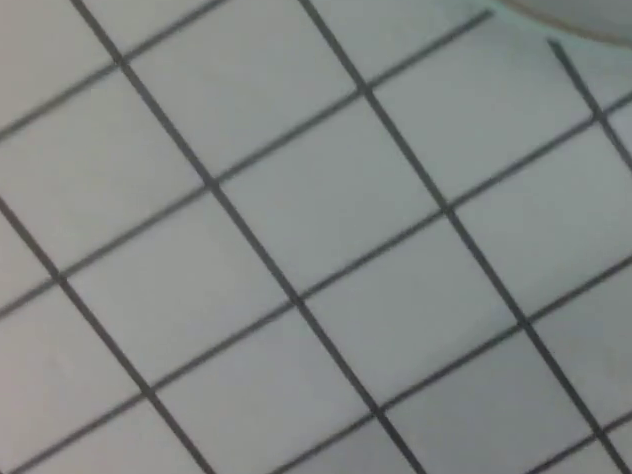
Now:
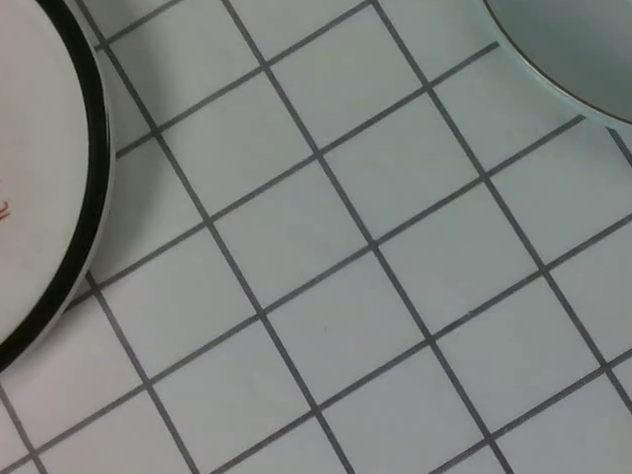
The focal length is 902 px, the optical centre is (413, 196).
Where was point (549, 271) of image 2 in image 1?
[454, 210]
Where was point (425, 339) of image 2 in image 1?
[290, 303]
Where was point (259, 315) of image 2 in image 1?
[56, 279]
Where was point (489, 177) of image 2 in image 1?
[371, 90]
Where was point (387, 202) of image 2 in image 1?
[228, 127]
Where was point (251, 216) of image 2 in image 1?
[27, 147]
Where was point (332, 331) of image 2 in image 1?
[164, 298]
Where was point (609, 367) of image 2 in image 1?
[529, 322]
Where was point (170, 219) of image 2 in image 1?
out of view
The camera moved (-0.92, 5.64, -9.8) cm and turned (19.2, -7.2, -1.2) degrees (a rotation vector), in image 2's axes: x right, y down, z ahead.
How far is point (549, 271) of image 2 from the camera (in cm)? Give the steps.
Same point in image 1: (454, 210)
Lens distortion: small
Corrected for the turn = (454, 210) rotated by (-19.2, 7.2, 1.2) degrees = (573, 531)
Shift in y = 531 - 271 = 260 px
Pixels from centre = 531 - 196 = 335 px
Depth = (focal length × move down - pixels from centre × move ahead) / shift = (902 × 5.64 - 335 × (-9.8)) / 260 = (5087.28 - (-3283)) / 260 = 8370.28 / 260 = 32.2 cm
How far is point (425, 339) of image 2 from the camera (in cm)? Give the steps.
Same point in image 1: (290, 303)
Lens distortion: small
Corrected for the turn = (290, 303) rotated by (-19.2, 7.2, 1.2) degrees = (393, 631)
Shift in y = 631 - 339 = 292 px
Pixels from centre = 631 - 196 = 435 px
Depth = (focal length × move down - pixels from centre × move ahead) / shift = (902 × 5.64 - 435 × (-9.8)) / 292 = (5087.28 - (-4263)) / 292 = 9350.28 / 292 = 32.0 cm
